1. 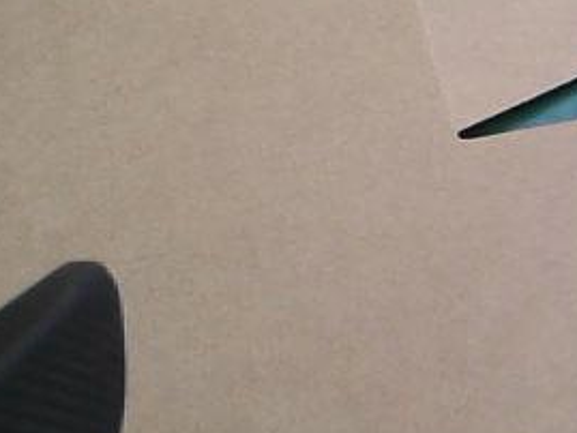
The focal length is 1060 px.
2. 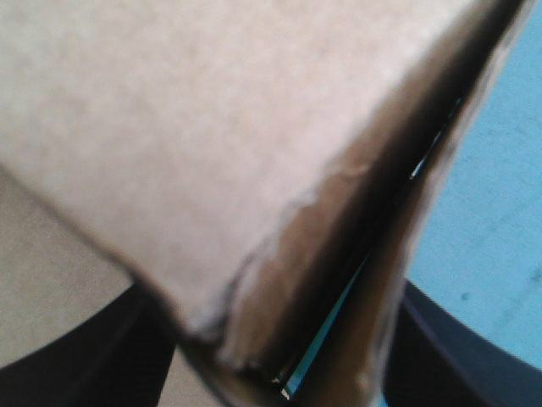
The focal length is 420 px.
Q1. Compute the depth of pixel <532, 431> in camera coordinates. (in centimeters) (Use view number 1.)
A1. about 25.3 centimetres

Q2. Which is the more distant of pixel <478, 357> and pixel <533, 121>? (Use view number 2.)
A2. pixel <533, 121>

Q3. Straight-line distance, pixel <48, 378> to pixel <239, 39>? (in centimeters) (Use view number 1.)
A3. about 21.8 centimetres

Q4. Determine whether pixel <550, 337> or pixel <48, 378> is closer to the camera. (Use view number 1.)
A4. pixel <48, 378>

